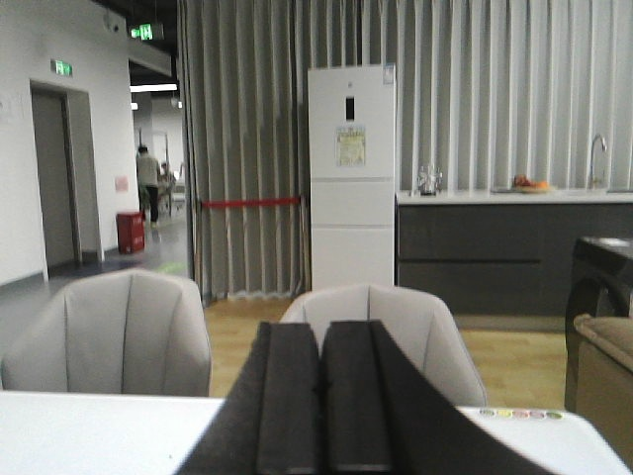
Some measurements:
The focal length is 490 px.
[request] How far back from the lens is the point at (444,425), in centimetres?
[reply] Its depth is about 8.0 cm.
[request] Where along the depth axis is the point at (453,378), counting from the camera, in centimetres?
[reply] 94.6 cm, roughly.
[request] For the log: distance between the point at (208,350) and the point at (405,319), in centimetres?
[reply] It's about 46.3 cm.
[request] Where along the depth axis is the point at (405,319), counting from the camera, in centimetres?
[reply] 105.5 cm or so.
